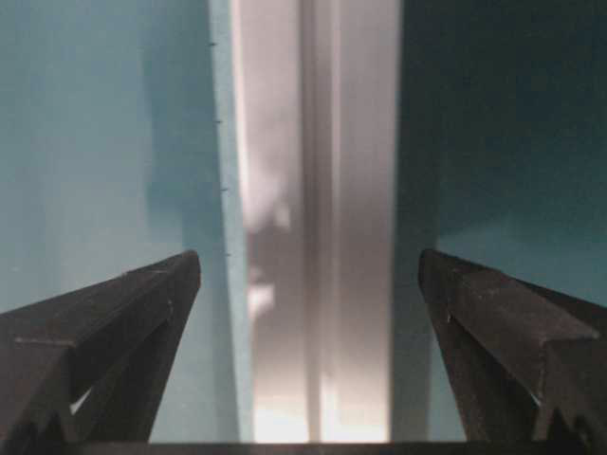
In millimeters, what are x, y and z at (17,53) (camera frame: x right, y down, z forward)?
(-73, -48, 160)

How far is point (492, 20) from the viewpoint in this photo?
160 millimetres

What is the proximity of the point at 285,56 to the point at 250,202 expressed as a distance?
0.03 metres

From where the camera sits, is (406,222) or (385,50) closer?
(385,50)

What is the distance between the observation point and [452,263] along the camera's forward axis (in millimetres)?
135

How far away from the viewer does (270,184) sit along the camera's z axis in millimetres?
119

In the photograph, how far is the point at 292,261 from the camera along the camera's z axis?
12.4 cm

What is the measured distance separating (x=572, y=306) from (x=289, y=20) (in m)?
0.07

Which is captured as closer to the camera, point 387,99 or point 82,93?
point 387,99

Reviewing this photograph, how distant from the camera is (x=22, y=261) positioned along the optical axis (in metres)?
0.18

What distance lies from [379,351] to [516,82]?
84 millimetres

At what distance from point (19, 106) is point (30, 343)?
0.330 ft

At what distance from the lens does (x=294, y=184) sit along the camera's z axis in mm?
119

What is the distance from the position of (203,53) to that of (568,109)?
0.10 m

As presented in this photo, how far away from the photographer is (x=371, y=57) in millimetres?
111

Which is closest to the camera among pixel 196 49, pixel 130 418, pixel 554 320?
pixel 554 320

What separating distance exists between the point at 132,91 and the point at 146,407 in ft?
0.28

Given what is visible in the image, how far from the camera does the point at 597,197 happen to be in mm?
176

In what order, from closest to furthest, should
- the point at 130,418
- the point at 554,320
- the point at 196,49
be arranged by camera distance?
the point at 554,320 → the point at 130,418 → the point at 196,49

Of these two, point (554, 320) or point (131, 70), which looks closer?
point (554, 320)

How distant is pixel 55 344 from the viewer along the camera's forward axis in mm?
85

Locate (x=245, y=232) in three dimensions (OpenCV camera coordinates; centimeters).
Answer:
(-1.1, -0.1, 12.2)

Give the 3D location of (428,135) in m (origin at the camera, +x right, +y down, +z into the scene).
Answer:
(0.035, -0.028, 0.170)
